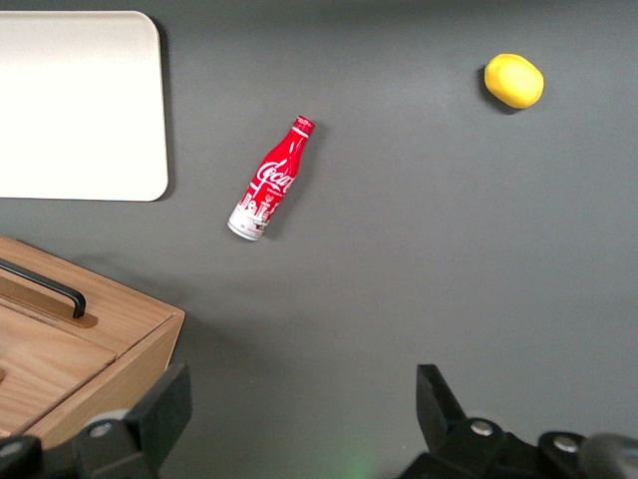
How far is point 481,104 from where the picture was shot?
53.7cm

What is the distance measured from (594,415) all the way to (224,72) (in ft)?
2.583

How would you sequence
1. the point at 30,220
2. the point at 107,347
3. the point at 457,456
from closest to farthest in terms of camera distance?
the point at 457,456 < the point at 107,347 < the point at 30,220

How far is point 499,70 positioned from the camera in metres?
0.485

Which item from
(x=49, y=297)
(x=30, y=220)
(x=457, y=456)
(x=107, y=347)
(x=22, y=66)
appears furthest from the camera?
(x=30, y=220)

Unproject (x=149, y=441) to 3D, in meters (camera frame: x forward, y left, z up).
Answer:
(0.108, 0.050, -0.057)

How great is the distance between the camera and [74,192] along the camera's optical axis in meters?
0.598

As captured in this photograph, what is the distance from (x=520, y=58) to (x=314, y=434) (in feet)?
2.130

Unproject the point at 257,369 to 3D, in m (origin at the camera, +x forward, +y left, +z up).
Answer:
(0.639, 0.110, -0.216)

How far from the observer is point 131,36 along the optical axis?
549 mm

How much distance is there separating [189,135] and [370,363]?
45.5cm

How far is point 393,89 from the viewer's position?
21.31 inches

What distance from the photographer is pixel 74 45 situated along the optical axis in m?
0.557

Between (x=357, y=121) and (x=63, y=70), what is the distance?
443 mm

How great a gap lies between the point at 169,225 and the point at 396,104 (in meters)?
0.388

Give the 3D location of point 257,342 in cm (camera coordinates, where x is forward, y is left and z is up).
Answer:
(63.0, 10.8, -16.9)

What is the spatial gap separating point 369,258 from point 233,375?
303 mm

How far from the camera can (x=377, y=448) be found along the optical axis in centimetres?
65.3

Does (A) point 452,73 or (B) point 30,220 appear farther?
(B) point 30,220

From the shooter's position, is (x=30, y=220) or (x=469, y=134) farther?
(x=30, y=220)

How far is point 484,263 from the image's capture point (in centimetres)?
58.0

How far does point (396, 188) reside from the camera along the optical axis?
22.33 inches

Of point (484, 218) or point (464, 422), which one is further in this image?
point (484, 218)
